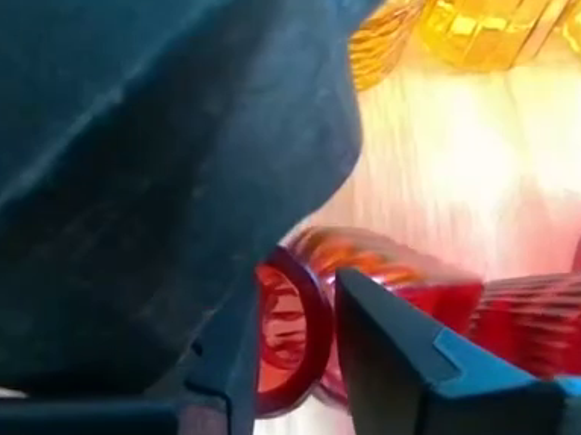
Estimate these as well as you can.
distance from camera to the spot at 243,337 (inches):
2.9
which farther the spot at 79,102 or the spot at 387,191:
spot at 387,191
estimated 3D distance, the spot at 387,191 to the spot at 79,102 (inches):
8.4
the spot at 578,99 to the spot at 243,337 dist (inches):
9.0
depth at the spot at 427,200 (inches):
9.3
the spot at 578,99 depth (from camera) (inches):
9.4
